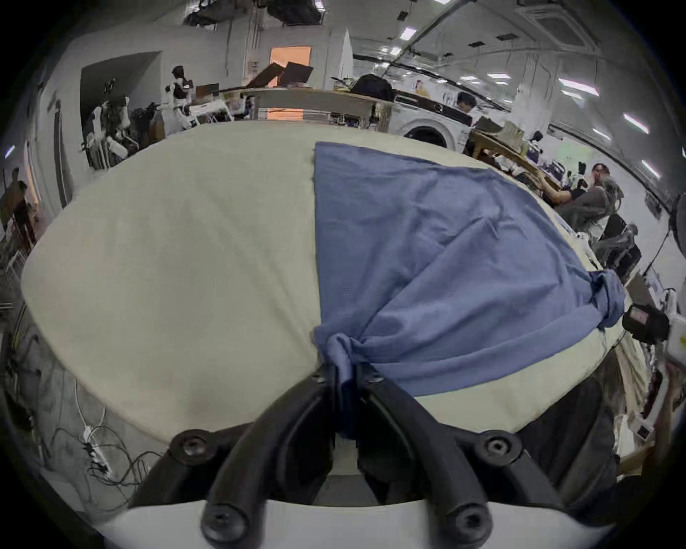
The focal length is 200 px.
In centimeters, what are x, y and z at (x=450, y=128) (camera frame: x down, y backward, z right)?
(-100.7, -103.2, 73.1)

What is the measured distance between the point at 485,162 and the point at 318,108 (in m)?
1.660

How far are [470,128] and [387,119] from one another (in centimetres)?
60.6

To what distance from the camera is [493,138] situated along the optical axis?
99.8cm

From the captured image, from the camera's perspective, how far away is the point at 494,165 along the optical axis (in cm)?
145.6

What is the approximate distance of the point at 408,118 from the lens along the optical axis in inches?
40.80

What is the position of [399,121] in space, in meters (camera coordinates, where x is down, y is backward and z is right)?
(-1.011, -1.057, 0.367)

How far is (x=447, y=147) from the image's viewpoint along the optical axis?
3.783ft

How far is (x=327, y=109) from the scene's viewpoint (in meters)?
0.969

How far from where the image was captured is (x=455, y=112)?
94.4cm

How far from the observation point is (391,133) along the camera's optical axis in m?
1.129

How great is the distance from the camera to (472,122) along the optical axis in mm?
969

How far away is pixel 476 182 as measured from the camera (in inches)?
14.53

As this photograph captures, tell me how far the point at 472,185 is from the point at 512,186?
18.1cm

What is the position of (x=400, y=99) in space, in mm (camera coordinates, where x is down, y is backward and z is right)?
(-1120, -949, 364)
